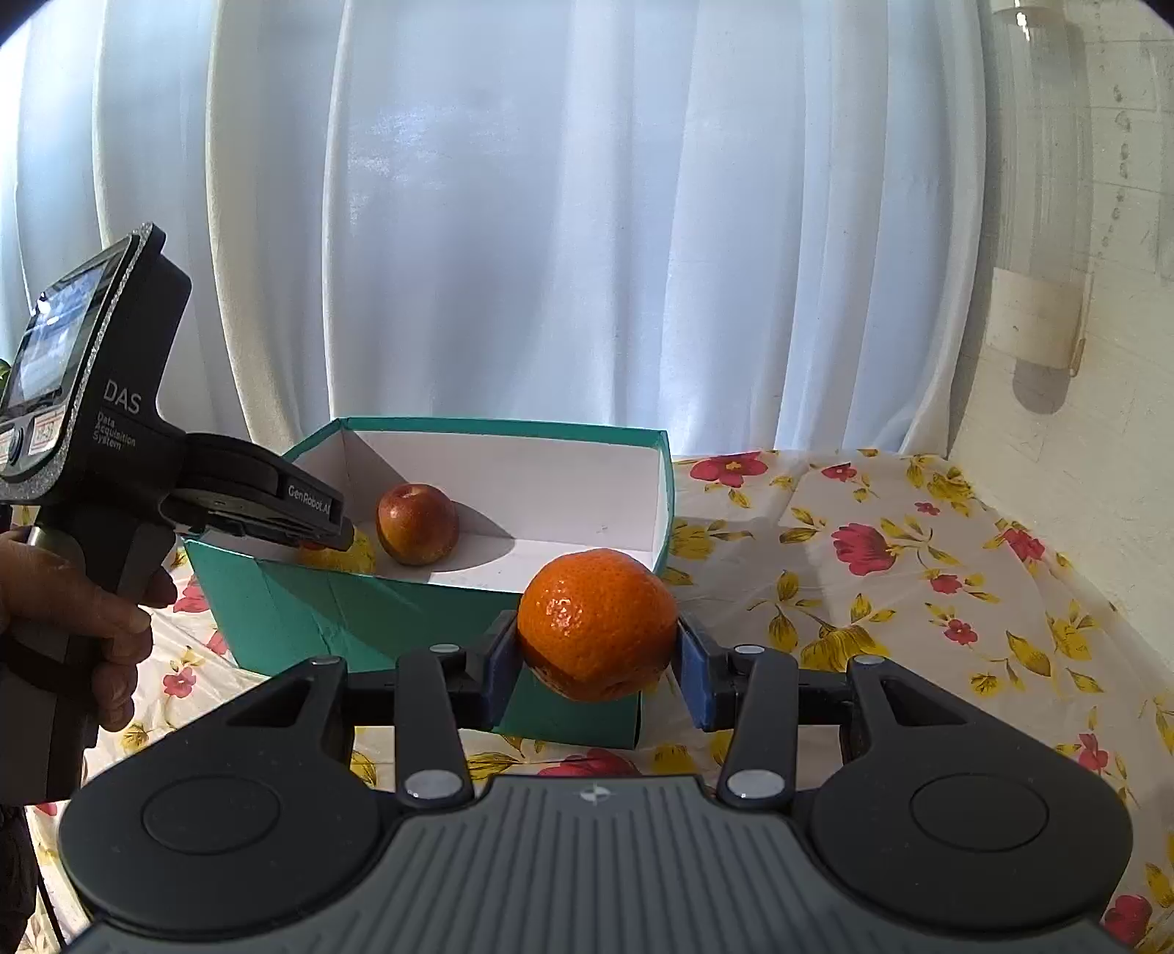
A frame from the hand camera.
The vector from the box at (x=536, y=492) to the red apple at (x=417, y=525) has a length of 100 millimetres.
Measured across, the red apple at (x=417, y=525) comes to 67 millimetres.
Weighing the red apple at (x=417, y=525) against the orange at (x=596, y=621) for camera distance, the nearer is the orange.
